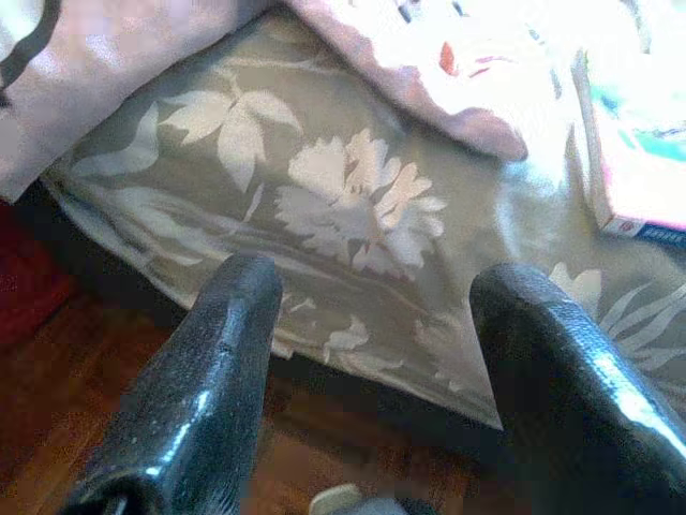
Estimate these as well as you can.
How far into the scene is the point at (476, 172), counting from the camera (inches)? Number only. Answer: 9.6
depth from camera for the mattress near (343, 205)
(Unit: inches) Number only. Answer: 10.2
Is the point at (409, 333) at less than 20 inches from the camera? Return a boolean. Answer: true
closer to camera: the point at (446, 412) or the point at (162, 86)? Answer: point at (162, 86)
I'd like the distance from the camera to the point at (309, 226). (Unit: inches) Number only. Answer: 11.1
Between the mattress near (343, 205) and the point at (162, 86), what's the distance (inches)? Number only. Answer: 5.3
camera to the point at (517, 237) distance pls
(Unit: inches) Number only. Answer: 9.6
